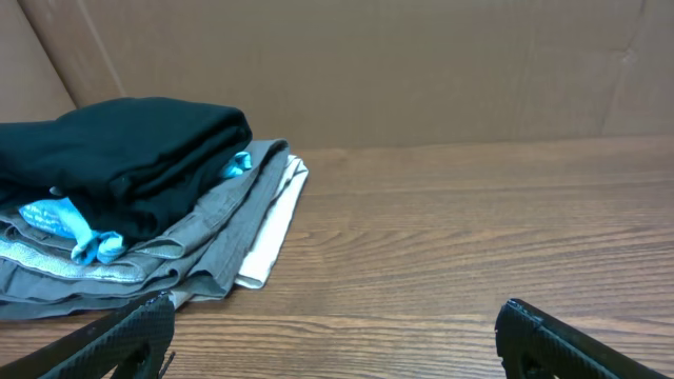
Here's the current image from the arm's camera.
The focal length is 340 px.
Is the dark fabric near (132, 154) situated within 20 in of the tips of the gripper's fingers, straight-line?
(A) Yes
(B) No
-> A
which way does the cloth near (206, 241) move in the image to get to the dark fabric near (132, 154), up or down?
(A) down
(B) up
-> B
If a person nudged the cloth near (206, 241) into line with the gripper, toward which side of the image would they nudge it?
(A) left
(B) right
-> B
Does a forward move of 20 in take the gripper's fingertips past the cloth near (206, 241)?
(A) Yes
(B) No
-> A
